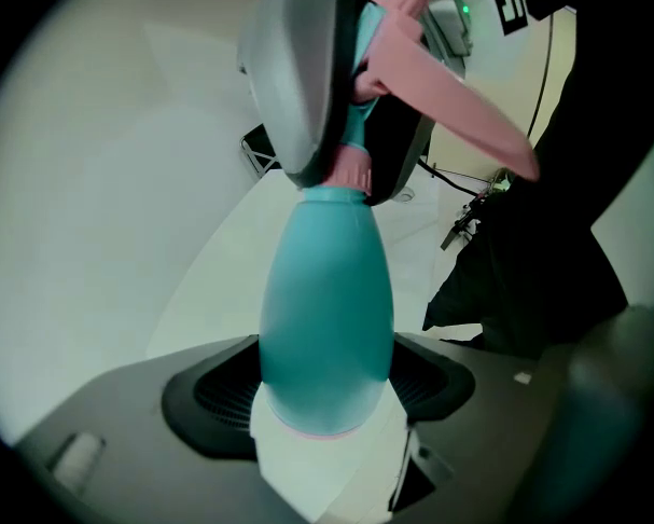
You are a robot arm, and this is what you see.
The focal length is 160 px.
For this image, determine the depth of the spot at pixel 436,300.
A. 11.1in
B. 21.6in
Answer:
B
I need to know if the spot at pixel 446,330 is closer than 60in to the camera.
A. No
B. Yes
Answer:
B
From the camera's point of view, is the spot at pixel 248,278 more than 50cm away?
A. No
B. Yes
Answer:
A
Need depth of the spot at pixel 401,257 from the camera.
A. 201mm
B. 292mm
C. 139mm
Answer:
B
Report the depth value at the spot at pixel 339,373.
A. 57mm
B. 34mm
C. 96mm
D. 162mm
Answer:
A
